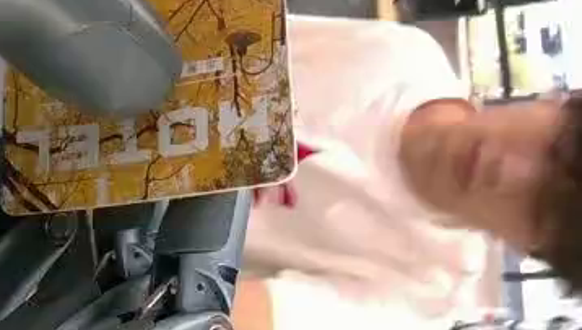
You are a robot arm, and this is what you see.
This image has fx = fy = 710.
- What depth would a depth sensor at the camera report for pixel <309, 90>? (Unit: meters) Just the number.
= 0.922
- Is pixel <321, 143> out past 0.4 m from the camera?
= Yes.
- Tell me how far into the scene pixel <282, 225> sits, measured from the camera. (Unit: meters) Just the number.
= 0.896
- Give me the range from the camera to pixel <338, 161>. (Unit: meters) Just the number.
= 0.891
